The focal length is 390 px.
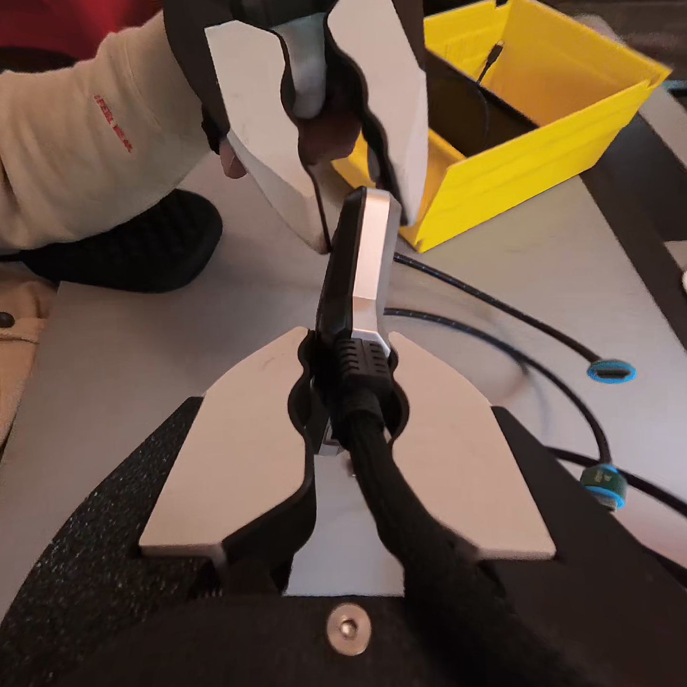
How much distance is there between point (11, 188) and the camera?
0.33 m

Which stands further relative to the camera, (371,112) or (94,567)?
(371,112)

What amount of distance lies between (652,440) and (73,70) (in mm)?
512

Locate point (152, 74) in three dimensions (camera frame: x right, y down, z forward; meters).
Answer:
(-0.124, -0.174, 0.263)

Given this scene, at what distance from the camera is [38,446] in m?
0.29

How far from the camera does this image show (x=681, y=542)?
0.26m

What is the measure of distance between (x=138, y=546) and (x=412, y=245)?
1.109ft

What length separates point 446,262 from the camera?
1.268 feet

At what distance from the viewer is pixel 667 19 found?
235.1cm

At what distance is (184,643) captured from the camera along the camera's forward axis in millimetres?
46

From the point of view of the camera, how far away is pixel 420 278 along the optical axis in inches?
14.82

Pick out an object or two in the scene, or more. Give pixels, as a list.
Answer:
- yellow bin (543, 121)

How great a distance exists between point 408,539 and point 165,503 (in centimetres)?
4.3

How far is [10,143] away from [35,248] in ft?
0.31

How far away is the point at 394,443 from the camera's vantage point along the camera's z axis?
82 millimetres

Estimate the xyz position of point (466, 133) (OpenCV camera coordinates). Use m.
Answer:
(0.139, -0.232, 0.438)

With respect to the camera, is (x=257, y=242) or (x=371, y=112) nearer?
(x=371, y=112)
